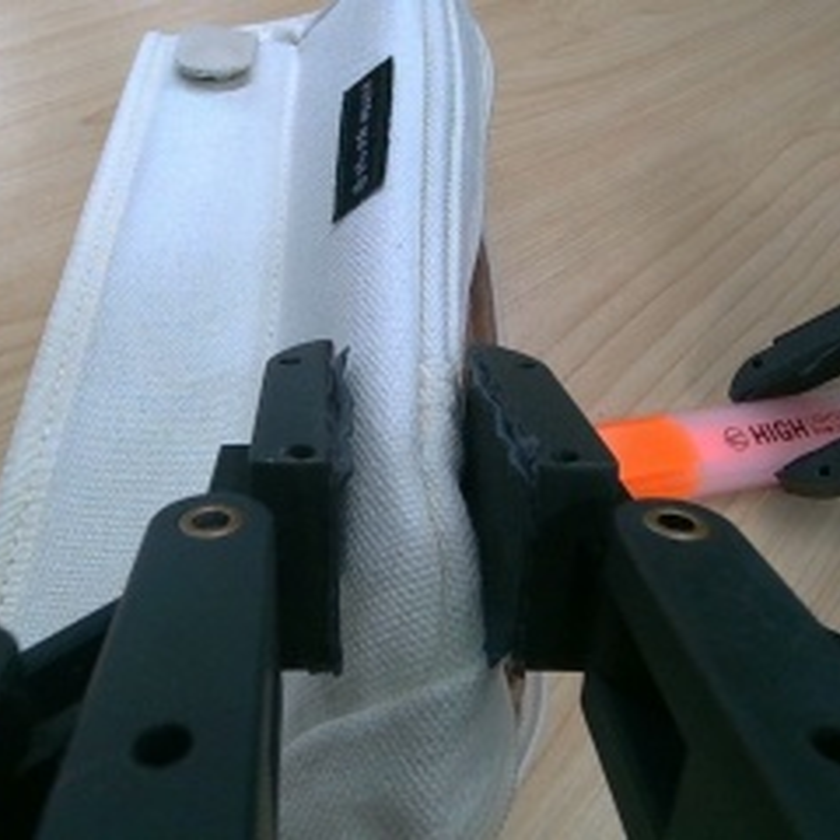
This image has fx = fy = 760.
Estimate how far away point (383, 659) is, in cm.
9.5
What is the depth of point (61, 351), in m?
0.195
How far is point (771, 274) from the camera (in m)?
0.276
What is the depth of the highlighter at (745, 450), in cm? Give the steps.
Actual size ≈ 2.4 cm
Endpoints: (740, 406), (751, 489)
Apparent size = sqrt((751 - 740)^2 + (489 - 406)^2) = 84 px
Distance from the camera = focal length * actual size / apparent size = 760 * 2.4 / 84 = 21.7 cm
